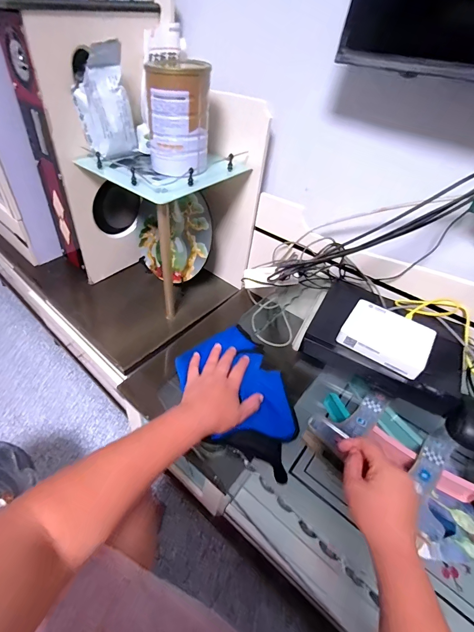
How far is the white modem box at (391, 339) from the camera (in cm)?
57.2
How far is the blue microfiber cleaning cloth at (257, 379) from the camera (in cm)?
52.6
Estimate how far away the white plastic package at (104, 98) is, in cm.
71.2
